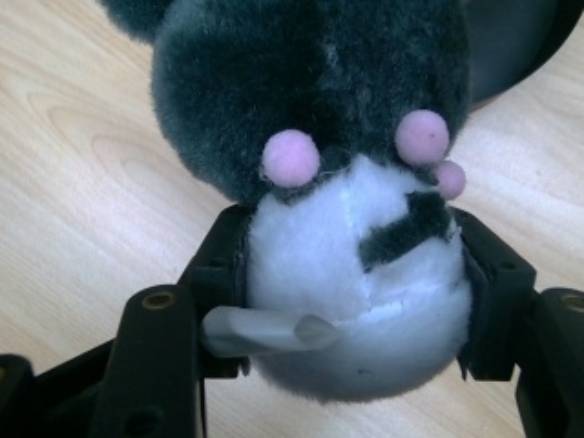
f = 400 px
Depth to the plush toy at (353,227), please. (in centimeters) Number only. 7.6
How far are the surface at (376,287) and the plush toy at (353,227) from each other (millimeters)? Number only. 12
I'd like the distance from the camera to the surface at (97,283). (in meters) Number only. 0.221
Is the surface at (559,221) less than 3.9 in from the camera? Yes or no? No.
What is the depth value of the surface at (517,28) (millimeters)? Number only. 202
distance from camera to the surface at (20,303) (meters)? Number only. 0.225
